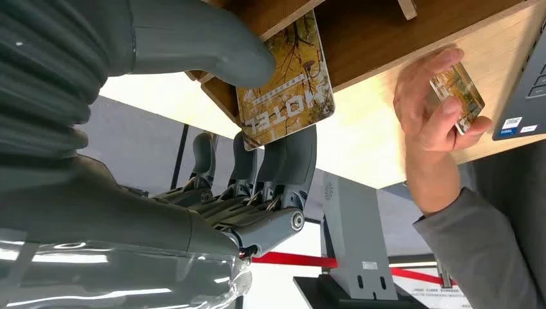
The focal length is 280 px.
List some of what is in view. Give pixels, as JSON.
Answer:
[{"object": "wooden card box", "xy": [386, 45]}]

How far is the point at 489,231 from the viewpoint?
15.22 inches
